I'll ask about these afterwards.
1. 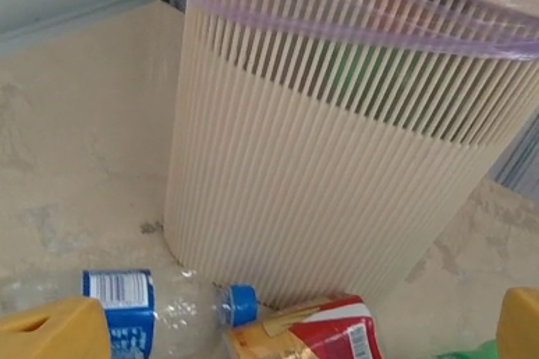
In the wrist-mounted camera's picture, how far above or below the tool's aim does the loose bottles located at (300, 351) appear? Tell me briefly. Around 19.8 cm down, I think.
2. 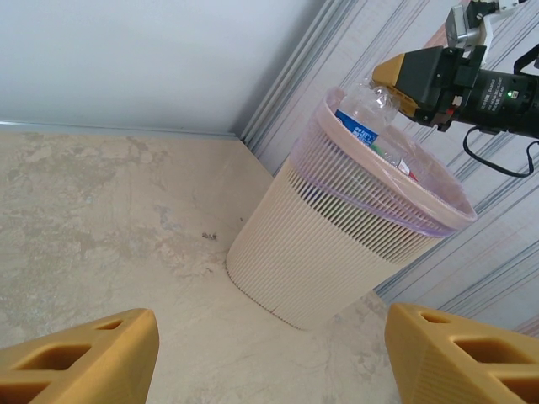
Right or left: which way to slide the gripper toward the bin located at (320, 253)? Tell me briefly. My answer: right.
